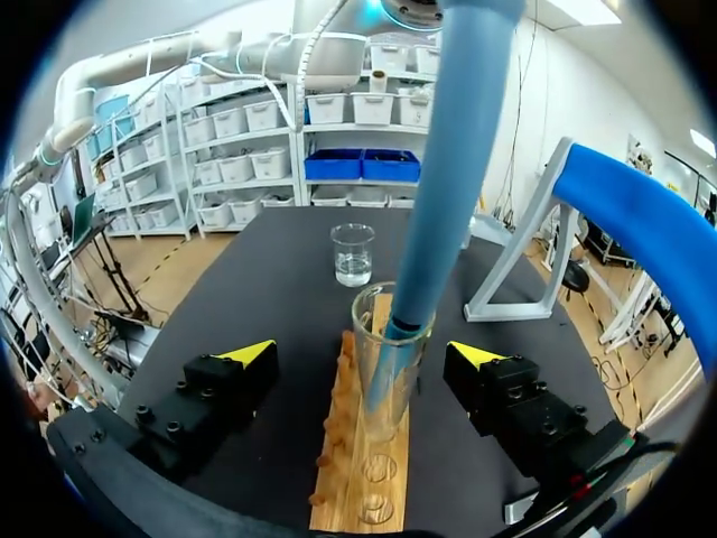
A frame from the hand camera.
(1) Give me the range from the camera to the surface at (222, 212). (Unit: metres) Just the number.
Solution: 1.877
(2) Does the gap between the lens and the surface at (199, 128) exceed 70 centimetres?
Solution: Yep.
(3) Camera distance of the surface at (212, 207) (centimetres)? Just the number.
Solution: 181.8
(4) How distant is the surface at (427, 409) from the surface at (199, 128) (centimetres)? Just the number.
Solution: 233.0
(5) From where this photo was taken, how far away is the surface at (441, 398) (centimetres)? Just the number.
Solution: 21.8
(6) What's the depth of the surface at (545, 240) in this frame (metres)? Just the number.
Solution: 2.117
